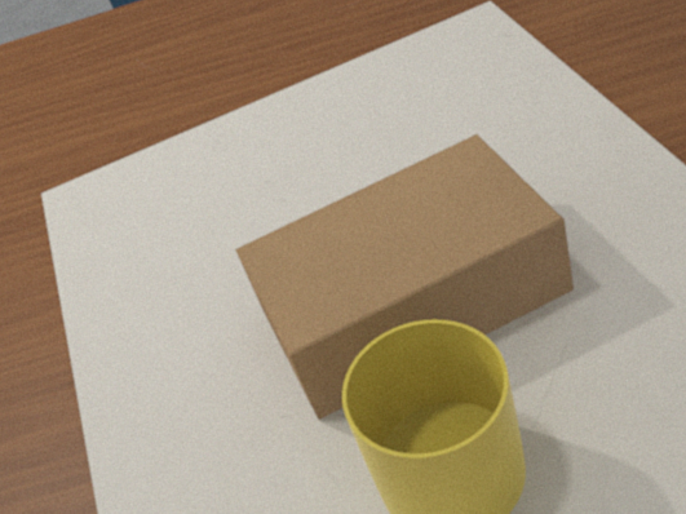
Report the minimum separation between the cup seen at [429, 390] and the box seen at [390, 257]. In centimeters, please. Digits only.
2

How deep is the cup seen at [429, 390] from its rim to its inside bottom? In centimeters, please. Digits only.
4

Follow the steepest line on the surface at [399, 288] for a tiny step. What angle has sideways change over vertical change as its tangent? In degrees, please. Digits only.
90

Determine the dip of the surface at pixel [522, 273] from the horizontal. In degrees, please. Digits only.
90

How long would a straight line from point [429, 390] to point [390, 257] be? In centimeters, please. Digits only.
5

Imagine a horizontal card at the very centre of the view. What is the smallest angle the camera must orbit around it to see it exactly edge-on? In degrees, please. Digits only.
43

